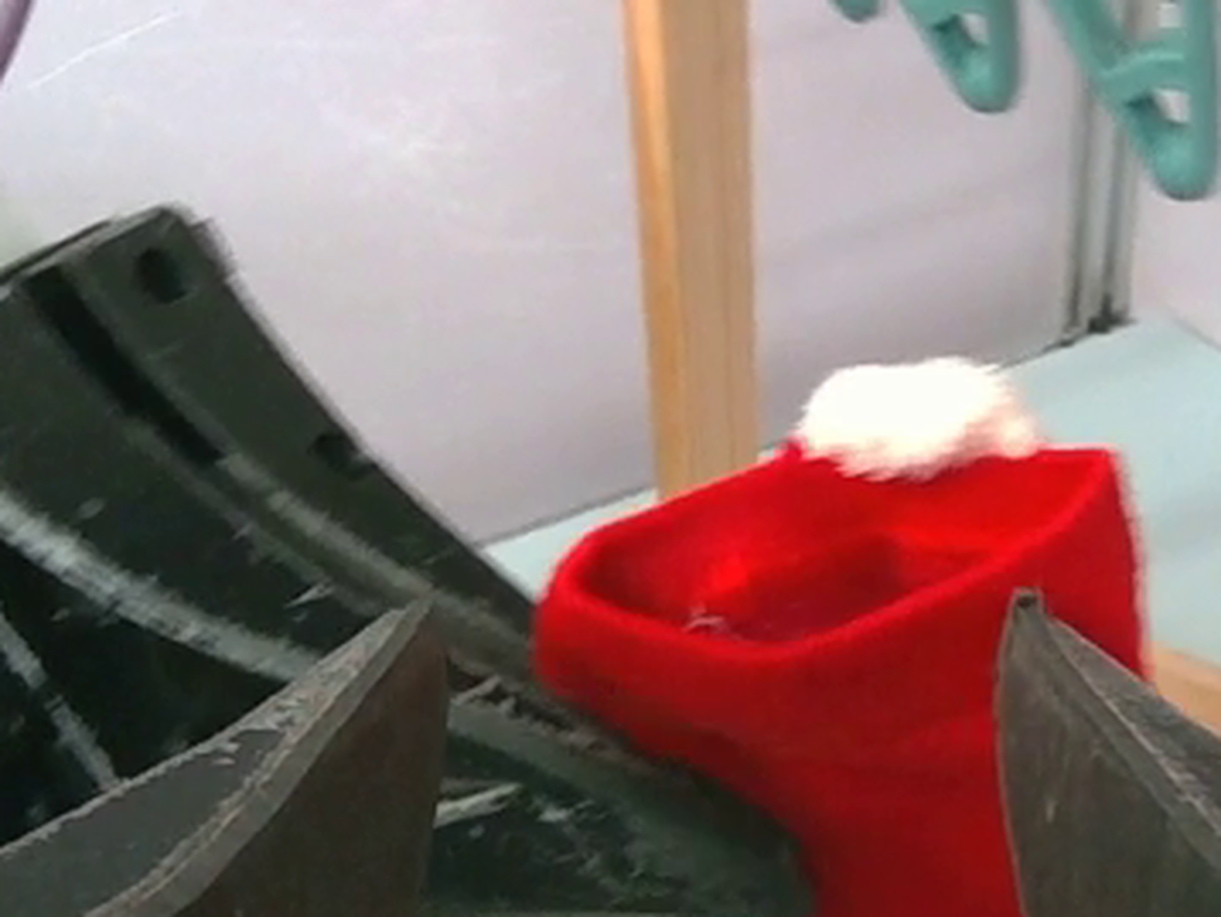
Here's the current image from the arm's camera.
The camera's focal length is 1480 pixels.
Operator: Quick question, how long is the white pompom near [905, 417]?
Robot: I make the white pompom near [905, 417] about 1.0 in.
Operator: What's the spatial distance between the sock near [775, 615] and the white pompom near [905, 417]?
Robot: About 1.1 in.
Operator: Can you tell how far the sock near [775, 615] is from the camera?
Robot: Its depth is about 6.5 in.
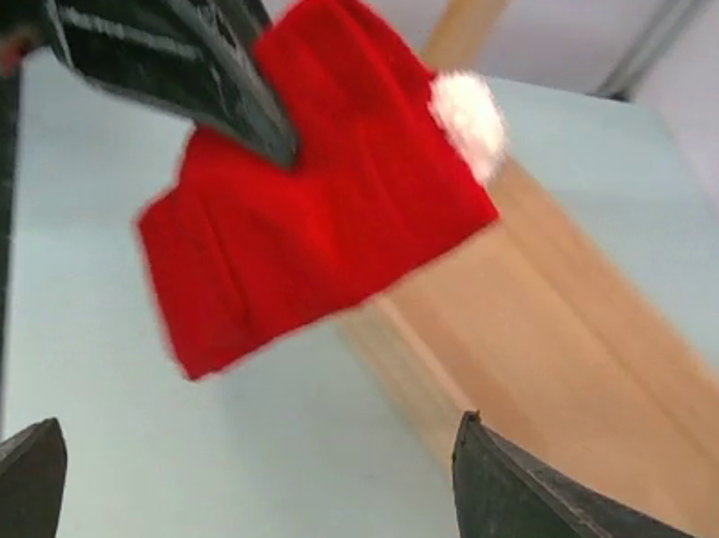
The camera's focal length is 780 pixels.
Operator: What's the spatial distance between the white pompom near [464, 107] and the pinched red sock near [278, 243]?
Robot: About 2.6 in.
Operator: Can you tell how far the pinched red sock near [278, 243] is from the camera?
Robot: Its depth is about 8.8 in.
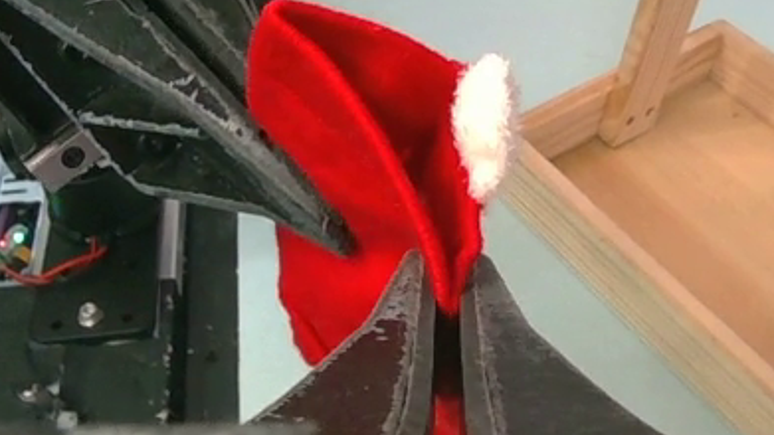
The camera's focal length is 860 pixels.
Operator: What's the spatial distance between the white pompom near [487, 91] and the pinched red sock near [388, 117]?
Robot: About 0.8 in.
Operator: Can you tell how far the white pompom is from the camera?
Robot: Its depth is about 5.3 in.
